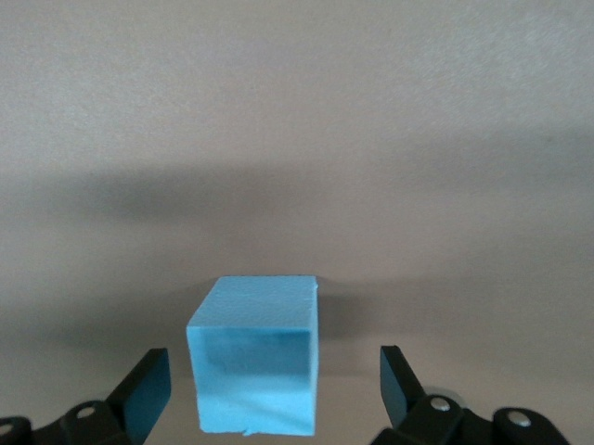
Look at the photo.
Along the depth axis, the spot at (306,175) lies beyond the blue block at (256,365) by four centimetres.
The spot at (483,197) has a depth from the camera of twenty centimetres.
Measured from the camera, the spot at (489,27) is eighteen centimetres away.
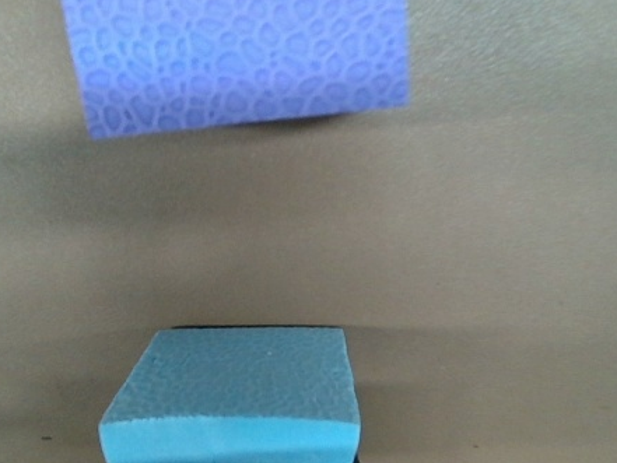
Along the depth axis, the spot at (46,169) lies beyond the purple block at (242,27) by five centimetres.
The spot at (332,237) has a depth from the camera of sixteen centimetres.
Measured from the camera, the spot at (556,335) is seventeen centimetres away.
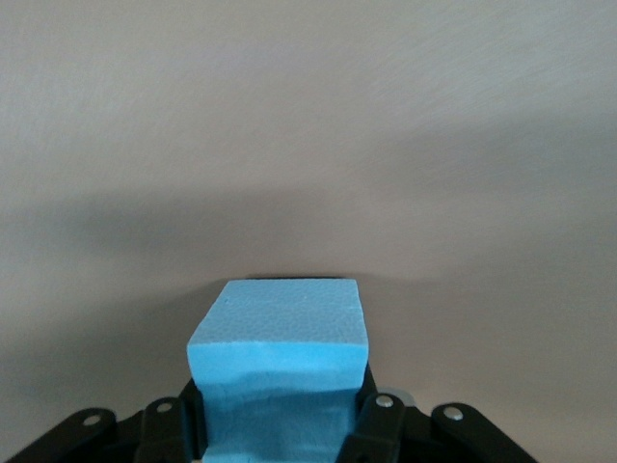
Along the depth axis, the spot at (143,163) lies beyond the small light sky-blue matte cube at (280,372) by five centimetres.
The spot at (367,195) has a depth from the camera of seventeen centimetres.
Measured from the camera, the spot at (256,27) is sixteen centimetres away.
